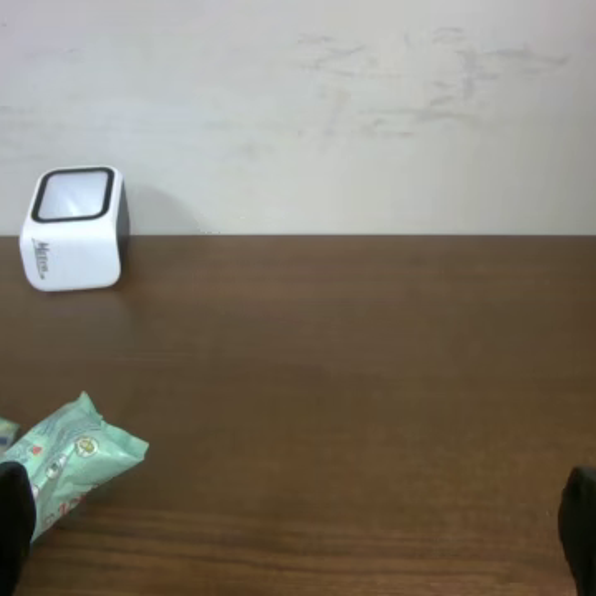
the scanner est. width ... 9 cm.
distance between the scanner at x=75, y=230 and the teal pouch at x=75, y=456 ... 28 cm.
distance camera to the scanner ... 50 cm.
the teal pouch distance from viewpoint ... 27 cm.
